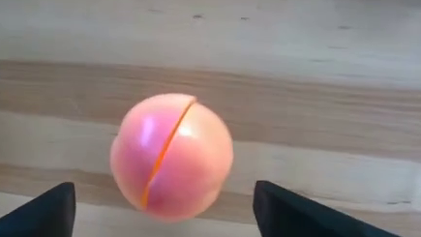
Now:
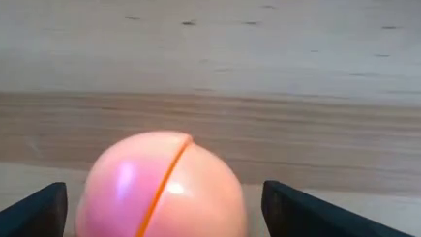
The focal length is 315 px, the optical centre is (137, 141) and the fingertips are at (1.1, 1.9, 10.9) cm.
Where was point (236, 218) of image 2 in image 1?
[225, 155]
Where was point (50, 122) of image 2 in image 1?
[89, 86]
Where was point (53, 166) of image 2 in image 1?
[90, 121]
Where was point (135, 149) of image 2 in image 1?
[157, 104]
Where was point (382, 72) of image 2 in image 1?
[336, 60]
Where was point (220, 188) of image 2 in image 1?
[214, 134]
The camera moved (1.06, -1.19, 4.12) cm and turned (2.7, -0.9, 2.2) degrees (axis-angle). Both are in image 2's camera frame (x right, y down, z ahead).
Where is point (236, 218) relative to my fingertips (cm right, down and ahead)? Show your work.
In image 1: (225, 155)
Lens distortion: small
Corrected for the turn = (225, 155) rotated by (-2.7, 0.9, -2.2) degrees = (231, 166)
Parallax in y = 166 − 218 = -52 px
Pixels from centre = 166 − 141 = 25 px
Depth = (focal length × move down − pixels from centre × move ahead) / parallax = (315 × (-1.19) − 25 × 4.12) / (-52) = (-374.85 − 103) / (-52) = -477.85 / (-52) = 9.2 cm
Right of the camera = (x − centre x) × depth / focal length = (236 − 137) × 9.2 / 315 = 2.9 cm
Down from the camera = (y − centre y) × depth / focal length = (218 − 141) × 9.2 / 315 = 2.2 cm
From the fingertips = (right, down, depth) − fingertips = (2.9, 2.2, 9.2) − (1.1, 1.9, 10.9) = (1.8, 0.3, -1.7) cm
Would closing now pinch that exact spot? yes
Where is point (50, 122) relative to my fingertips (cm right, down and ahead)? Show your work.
In image 1: (89, 86)
Lens distortion: small
Corrected for the turn = (89, 86) rotated by (-2.7, 0.9, -2.2) degrees = (93, 103)
Parallax in x = 93 − 50 = 43 px
Pixels from centre = 93 − 137 = -44 px
Depth = (focal length × move right − pixels from centre × move ahead) / parallax = (315 × 1.06 − (-44) × 4.12) / 43 = (333.9 − (-181.28)) / 43 = 515.18 / 43 = 12.0 cm
Right of the camera = (x − centre x) × depth / focal length = (50 − 137) × 12.0 / 315 = -3.3 cm
Down from the camera = (y − centre y) × depth / focal length = (122 − 141) × 12.0 / 315 = -0.7 cm
From the fingertips = (right, down, depth) − fingertips = (-3.3, -0.7, 12.0) − (1.1, 1.9, 10.9) = (-4.4, -2.6, 1.1) cm
Would closing now pinch that exact spot? no
